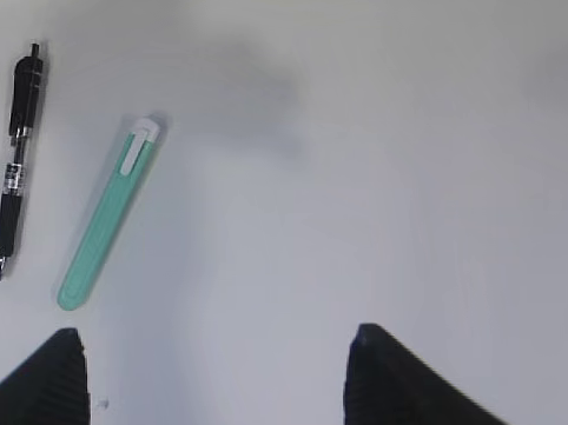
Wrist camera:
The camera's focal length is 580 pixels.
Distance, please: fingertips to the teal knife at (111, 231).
9.5 inches
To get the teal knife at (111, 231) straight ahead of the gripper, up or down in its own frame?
down
